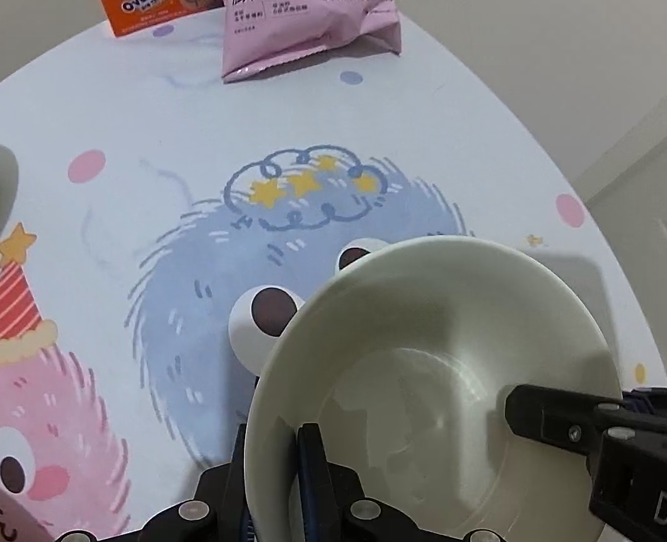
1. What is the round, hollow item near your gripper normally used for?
It is normally used for holding food, such as soup, rice or cereal.
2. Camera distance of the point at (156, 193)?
The depth is 19.1 cm.
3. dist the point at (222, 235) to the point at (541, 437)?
Just about 16.3 cm.
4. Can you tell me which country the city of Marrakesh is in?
Marrakesh is in Morocco.
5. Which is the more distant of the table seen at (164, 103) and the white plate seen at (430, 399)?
That would be the table.
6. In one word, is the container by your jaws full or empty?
Empty
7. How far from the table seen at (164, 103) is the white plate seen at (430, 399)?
Estimated: 22.2 cm.
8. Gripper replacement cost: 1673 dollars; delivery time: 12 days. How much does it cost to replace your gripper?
Replacing the gripper costs 1673 dollars.
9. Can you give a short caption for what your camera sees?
A black robotic gripper holds a pale bowl over a white table decorated with fuzzy cartoon monsters.
